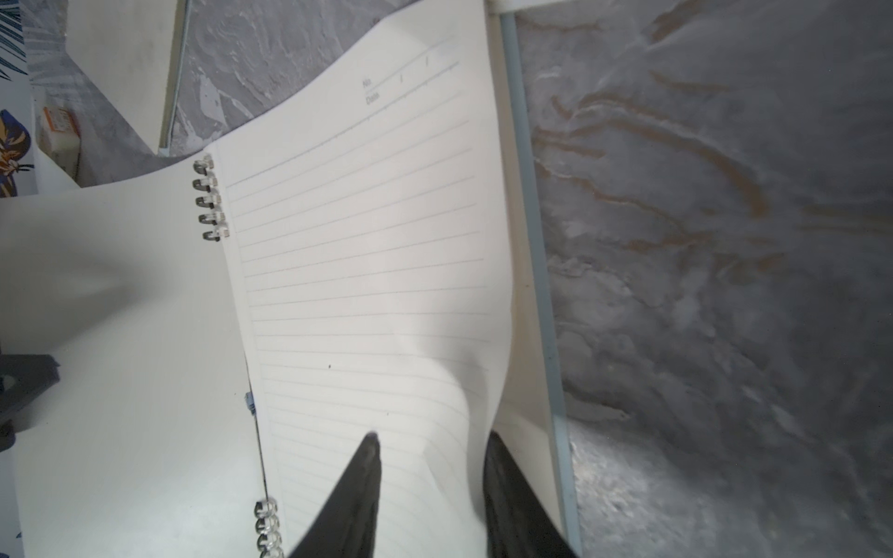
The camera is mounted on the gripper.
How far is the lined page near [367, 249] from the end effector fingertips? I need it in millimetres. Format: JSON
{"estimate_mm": 76}
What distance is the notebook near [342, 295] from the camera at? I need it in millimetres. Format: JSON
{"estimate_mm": 143}
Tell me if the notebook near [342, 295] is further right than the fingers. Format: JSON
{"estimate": false}
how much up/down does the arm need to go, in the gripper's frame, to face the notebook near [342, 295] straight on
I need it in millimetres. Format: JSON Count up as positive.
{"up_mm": 16}
